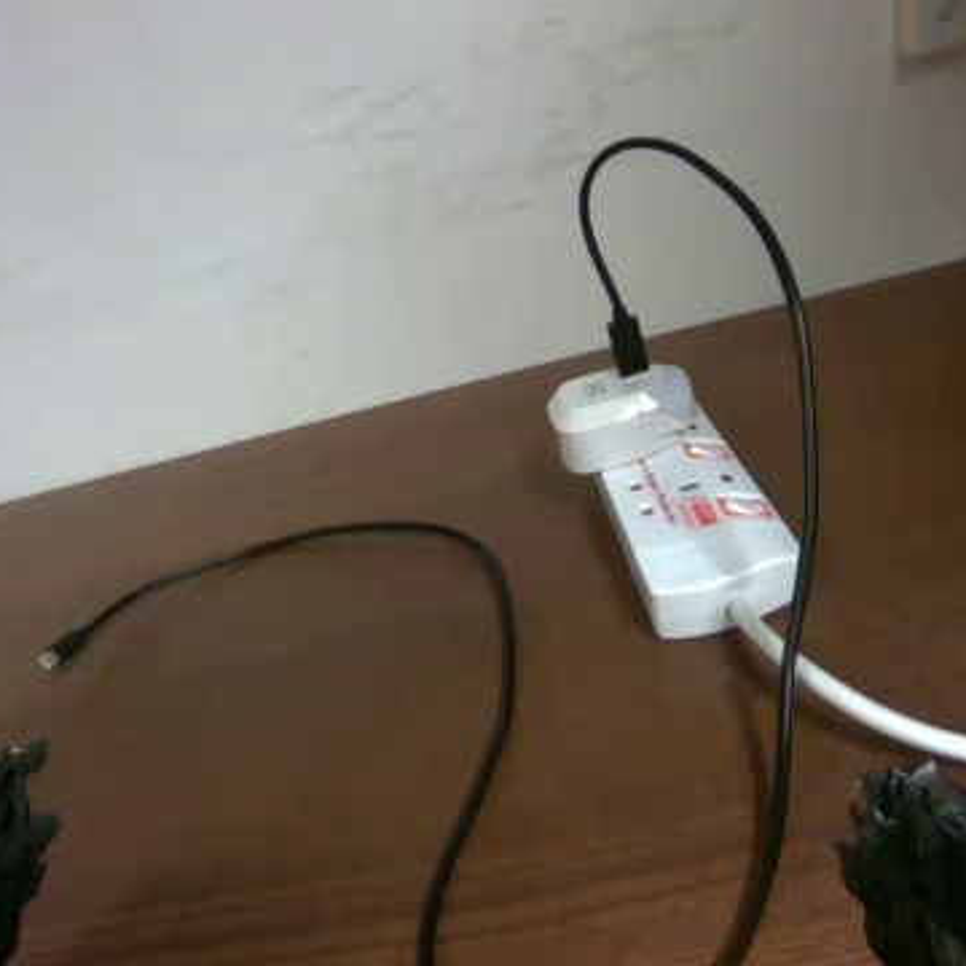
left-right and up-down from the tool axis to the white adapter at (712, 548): 0.105 metres right / 0.101 metres down.
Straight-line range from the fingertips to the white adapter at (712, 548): 0.282 metres.
